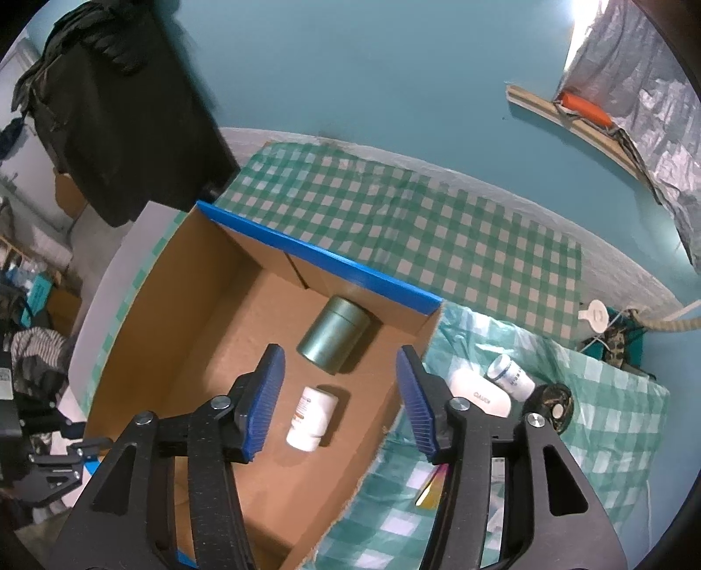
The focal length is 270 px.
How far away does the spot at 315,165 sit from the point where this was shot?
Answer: Approximately 32 inches
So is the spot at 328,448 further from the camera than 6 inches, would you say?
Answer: Yes
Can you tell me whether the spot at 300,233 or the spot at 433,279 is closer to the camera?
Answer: The spot at 433,279
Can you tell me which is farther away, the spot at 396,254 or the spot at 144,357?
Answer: The spot at 396,254
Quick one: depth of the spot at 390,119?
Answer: Approximately 24 inches
